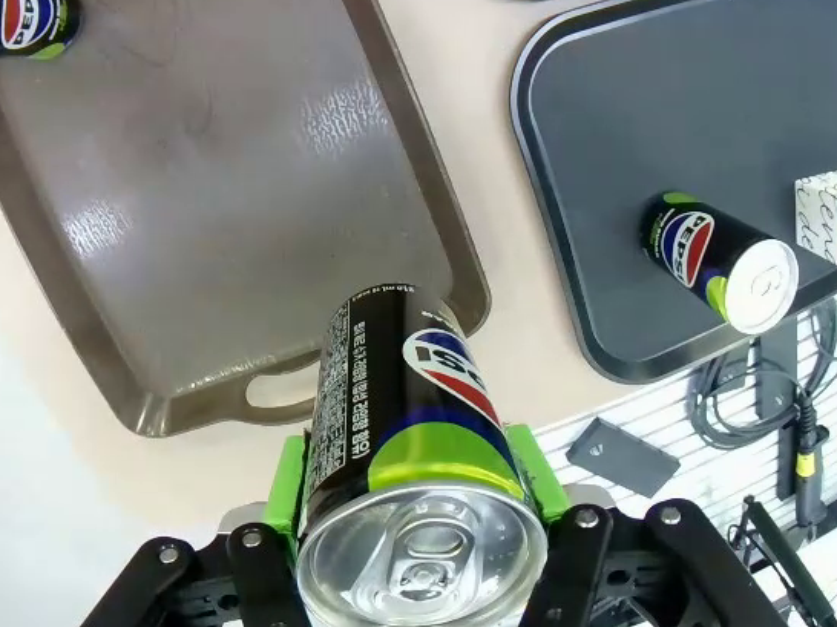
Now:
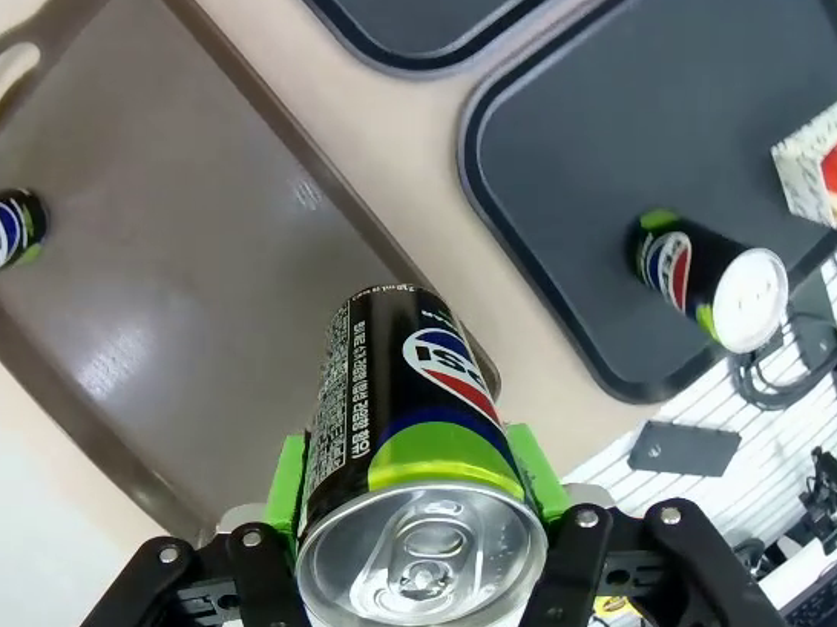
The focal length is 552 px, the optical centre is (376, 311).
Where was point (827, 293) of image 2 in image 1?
[796, 351]
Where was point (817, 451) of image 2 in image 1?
[750, 499]
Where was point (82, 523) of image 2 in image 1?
[7, 364]
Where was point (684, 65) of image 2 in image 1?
[740, 71]
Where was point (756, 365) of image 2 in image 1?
[714, 396]
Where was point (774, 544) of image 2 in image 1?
hidden
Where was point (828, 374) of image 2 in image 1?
[776, 431]
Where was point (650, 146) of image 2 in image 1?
[690, 133]
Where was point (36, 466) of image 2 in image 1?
out of view
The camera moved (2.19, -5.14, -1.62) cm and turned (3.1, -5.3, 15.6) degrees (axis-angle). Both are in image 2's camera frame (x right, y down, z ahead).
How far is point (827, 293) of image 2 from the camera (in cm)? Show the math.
In image 1: (796, 351)
Lens distortion: too large to triangulate
Depth ≈ 51.1 cm
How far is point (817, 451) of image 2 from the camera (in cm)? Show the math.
In image 1: (750, 499)
Lens distortion: too large to triangulate
Depth ≈ 51.9 cm
